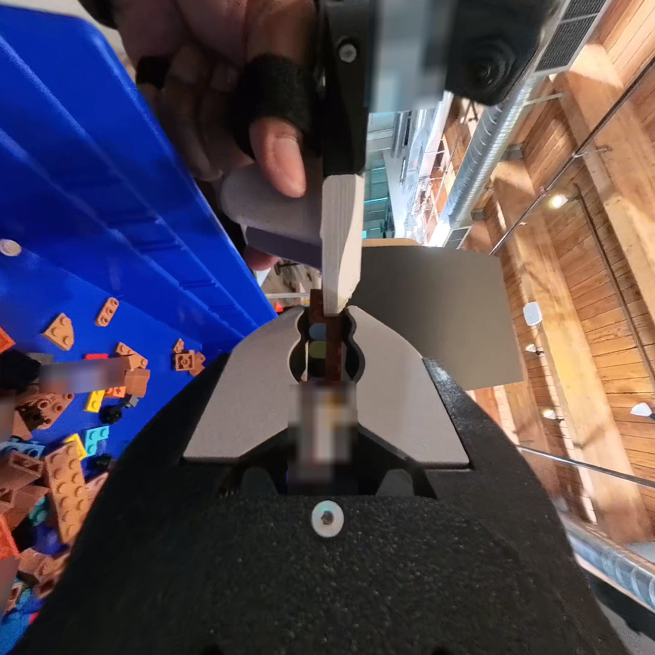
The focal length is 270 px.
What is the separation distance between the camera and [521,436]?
12.772 ft

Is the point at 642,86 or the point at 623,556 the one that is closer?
the point at 623,556

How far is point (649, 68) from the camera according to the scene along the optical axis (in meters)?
1.585

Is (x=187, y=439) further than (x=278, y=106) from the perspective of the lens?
No

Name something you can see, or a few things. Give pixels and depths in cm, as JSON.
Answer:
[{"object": "blue bin", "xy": [106, 177], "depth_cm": 11.8}, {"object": "brown plate assembly", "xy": [333, 358], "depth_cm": 12.2}, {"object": "black board", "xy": [425, 319], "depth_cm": 52.5}]

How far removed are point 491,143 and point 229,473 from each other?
389.6cm

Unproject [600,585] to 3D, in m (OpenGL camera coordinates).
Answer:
(0.376, -0.355, -0.379)

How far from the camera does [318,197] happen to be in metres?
0.111

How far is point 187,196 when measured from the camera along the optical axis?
0.132 metres

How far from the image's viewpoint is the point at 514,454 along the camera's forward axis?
6.6 cm

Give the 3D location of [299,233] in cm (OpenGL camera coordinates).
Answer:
(-1.1, 3.9, -11.2)

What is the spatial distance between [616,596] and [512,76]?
59.7 centimetres

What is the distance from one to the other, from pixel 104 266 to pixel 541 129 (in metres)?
4.675

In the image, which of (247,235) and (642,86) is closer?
(247,235)

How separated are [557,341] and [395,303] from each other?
11.269ft

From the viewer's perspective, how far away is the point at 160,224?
144mm

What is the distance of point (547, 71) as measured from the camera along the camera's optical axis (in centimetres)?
214.5

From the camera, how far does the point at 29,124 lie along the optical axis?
0.097 metres
